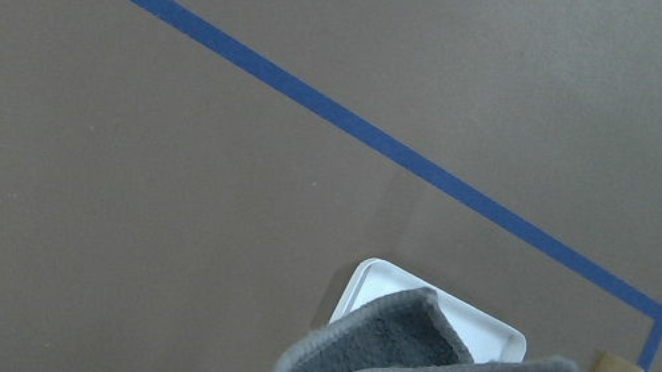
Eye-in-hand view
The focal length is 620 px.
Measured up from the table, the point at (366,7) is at zero centimetres.
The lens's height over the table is twenty-eight centimetres.
